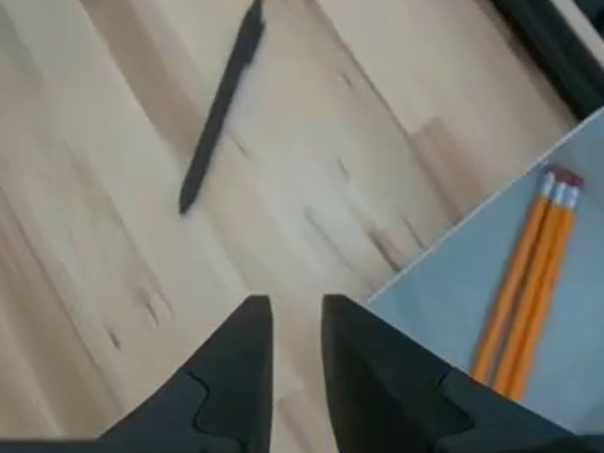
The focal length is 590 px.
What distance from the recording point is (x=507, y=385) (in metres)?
0.336

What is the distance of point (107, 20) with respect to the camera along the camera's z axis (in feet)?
1.180

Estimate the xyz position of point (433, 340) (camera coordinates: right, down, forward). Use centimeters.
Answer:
(7.4, 6.4, 34.3)

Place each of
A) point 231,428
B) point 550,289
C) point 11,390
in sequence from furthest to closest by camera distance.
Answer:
point 550,289, point 11,390, point 231,428

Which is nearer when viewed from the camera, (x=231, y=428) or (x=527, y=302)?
(x=231, y=428)

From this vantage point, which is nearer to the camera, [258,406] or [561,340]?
[258,406]

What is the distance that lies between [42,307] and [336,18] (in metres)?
0.253

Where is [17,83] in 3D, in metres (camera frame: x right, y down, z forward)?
(-0.179, -0.089, 0.347)

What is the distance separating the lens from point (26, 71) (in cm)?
34.9

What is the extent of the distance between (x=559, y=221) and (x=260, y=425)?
12.66 inches

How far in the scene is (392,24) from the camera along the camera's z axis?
37.5 cm

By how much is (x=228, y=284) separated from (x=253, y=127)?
0.097 metres

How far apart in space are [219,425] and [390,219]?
30.0cm

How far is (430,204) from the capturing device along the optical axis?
1.172 feet

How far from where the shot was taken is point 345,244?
13.74 inches

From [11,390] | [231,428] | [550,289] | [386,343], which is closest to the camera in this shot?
[231,428]

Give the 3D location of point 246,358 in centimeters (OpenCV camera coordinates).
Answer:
(-0.8, 1.8, 7.9)

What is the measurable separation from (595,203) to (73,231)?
30.9 cm

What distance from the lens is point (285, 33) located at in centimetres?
36.9

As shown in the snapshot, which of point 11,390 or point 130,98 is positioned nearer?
point 11,390

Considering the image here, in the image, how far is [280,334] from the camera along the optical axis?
1.106ft

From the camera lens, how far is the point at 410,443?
0.066m

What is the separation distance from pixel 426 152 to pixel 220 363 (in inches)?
12.01
